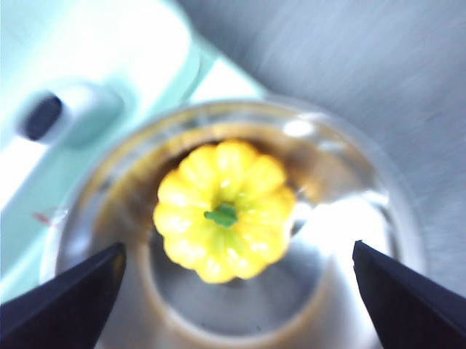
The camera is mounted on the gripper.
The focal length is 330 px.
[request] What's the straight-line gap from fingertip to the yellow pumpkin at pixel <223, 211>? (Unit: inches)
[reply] 1.8 inches
